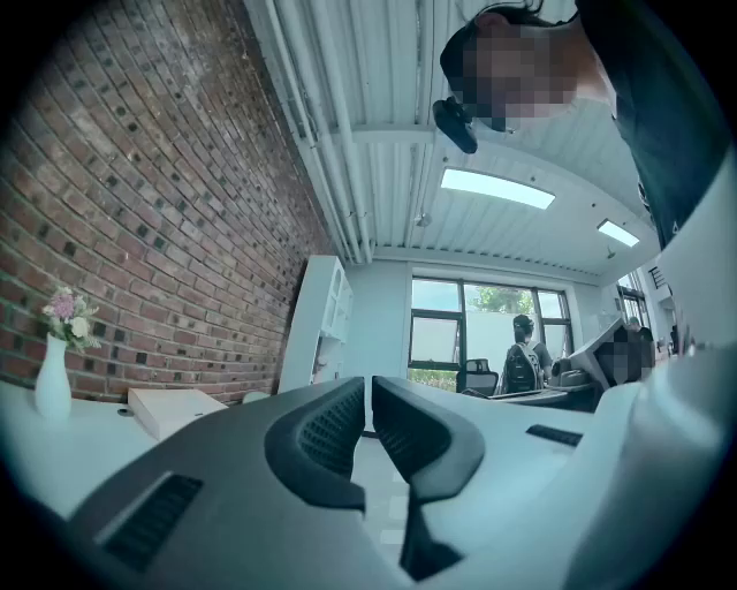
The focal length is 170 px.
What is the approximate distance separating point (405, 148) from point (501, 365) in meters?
3.640

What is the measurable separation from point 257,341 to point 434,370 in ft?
8.576

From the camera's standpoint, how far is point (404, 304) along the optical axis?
8.874ft

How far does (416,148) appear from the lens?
1465mm

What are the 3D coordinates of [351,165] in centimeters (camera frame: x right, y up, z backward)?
(-15.0, 113.7, -135.2)

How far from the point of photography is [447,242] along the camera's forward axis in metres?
2.752

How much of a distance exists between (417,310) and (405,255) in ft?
3.210

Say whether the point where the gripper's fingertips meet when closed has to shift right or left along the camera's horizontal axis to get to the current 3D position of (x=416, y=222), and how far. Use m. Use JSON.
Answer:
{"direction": "right", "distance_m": 0.539}

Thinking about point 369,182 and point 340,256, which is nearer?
point 369,182

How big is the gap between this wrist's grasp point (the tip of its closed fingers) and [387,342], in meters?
2.469

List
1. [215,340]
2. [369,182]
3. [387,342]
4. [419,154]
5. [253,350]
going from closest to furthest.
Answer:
1. [215,340]
2. [253,350]
3. [419,154]
4. [369,182]
5. [387,342]

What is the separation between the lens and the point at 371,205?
2.182 m

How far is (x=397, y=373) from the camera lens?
2310 millimetres

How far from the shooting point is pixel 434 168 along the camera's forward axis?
5.392 feet

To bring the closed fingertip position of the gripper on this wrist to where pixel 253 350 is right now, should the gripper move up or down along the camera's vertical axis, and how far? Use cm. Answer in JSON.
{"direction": "down", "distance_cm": 33.3}

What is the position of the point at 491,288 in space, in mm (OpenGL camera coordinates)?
(2472, 82, -3104)

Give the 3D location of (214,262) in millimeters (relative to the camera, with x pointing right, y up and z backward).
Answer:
(-755, 150, -689)

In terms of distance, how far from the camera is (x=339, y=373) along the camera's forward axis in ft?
6.330

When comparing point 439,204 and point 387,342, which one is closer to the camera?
point 439,204

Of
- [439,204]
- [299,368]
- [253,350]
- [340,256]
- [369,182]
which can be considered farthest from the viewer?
[340,256]

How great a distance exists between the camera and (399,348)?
2445 mm

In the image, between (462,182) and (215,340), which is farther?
(462,182)

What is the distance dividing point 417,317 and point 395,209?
5.873 ft

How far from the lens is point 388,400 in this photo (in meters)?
0.088

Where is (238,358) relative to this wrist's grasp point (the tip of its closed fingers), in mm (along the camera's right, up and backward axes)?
(-787, -346, -762)

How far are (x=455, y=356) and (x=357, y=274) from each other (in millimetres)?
2170

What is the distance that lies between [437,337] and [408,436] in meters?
3.069
